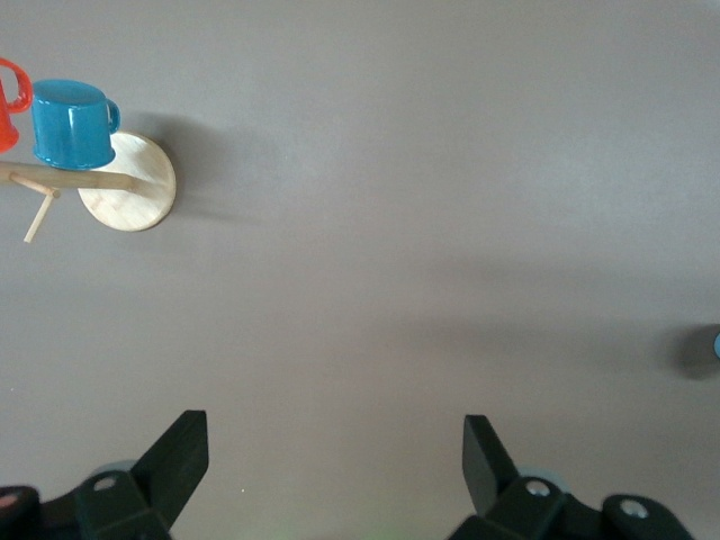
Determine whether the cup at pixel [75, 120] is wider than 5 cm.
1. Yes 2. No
1
